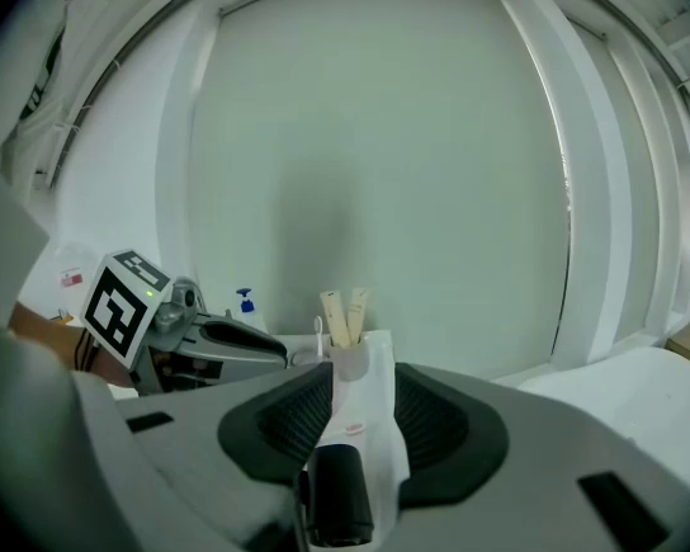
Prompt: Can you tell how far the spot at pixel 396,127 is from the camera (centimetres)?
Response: 48.5 cm

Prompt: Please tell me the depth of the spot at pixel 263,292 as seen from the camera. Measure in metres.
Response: 0.675 m

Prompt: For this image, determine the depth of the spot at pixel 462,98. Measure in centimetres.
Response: 41.8 cm

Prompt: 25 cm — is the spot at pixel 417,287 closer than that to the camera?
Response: no

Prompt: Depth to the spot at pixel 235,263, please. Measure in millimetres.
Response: 673 mm

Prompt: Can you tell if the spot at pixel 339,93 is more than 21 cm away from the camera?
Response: yes

